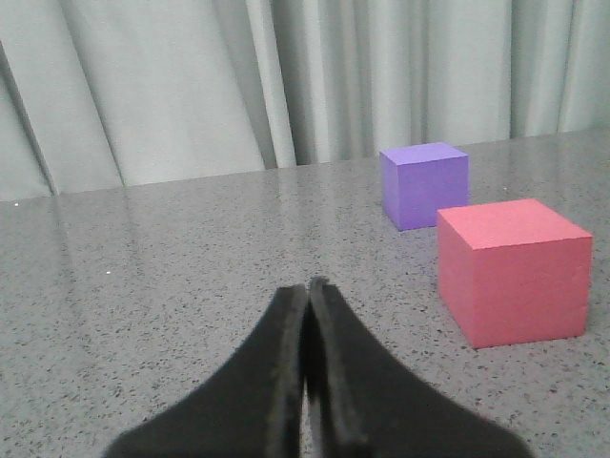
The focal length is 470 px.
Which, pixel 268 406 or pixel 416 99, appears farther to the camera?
pixel 416 99

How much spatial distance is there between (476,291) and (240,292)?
0.165m

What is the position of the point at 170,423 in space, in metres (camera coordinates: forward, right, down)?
(0.062, -0.018, 0.028)

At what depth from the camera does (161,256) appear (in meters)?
0.414

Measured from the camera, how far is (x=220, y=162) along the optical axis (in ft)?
2.144

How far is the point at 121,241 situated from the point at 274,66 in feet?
1.003

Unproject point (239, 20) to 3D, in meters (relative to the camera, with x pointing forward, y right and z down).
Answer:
(0.613, -0.086, -0.244)

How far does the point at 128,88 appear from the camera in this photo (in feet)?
2.025

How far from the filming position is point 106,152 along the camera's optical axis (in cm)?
63.4

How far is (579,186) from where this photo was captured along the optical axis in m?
0.461

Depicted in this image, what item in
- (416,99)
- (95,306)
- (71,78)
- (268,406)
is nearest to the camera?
(268,406)

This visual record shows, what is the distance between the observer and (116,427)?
0.225 m

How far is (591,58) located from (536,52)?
7.6 centimetres

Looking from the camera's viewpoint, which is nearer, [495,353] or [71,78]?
[495,353]

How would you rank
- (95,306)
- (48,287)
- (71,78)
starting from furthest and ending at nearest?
(71,78) > (48,287) > (95,306)

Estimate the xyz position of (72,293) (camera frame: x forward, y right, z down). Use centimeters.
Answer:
(36.5, -18.0, 6.6)

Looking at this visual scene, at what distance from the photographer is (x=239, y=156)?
653mm

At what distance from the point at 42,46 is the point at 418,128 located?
1.659ft

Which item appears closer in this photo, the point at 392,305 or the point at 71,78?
the point at 392,305

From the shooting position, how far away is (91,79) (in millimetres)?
611

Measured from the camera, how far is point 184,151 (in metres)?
0.646

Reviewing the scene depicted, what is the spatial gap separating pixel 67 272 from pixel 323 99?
388 millimetres

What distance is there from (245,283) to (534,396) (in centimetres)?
20.1
